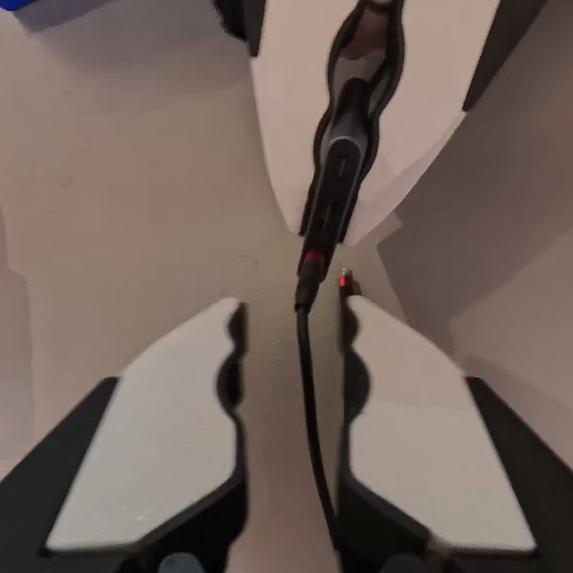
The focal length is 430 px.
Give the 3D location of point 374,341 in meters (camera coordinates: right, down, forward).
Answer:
(0.022, 0.014, 0.103)

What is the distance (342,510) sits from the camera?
0.071 metres

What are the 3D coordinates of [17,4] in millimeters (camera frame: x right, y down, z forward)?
(-213, -219, 376)

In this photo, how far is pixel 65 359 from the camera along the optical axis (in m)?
0.317

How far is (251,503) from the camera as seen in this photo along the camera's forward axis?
0.245 meters

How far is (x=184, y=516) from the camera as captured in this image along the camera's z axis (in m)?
0.062

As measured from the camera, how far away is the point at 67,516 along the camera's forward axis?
62mm

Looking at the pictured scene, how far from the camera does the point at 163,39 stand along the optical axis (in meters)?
0.318

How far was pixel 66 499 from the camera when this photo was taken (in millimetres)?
65

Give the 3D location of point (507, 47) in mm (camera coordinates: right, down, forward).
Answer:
(65, -68, 132)

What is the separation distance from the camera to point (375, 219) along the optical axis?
0.155 m

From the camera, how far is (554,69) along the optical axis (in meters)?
0.218
